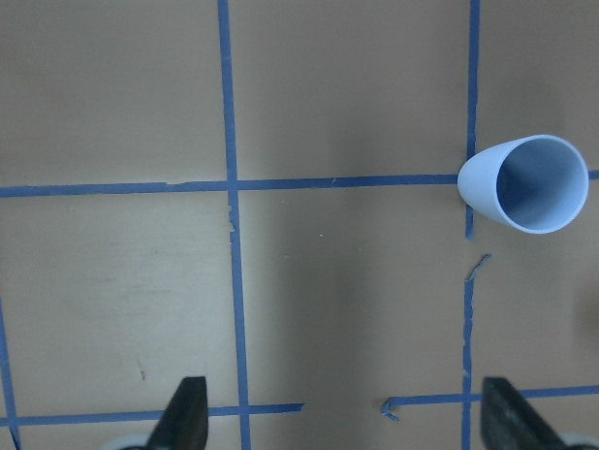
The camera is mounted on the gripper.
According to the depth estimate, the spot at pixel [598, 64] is 44.0 cm from the camera.
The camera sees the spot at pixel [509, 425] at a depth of 12.4 cm.
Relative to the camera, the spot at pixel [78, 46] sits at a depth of 41.9 cm.
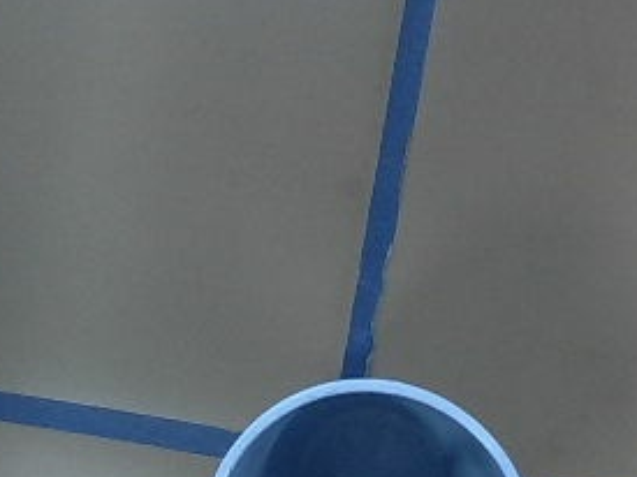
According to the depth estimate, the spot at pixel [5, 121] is 36.7 cm from the camera.
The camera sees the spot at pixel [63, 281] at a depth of 36.1 cm.
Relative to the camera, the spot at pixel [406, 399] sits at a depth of 25.6 cm.
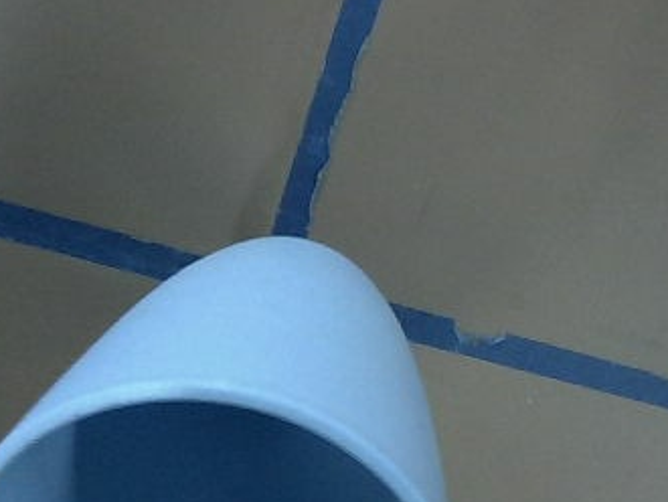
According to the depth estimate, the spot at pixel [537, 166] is 26.2 cm from the camera.
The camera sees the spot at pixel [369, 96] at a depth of 25.2 cm.
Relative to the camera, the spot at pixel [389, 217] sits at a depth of 26.0 cm.
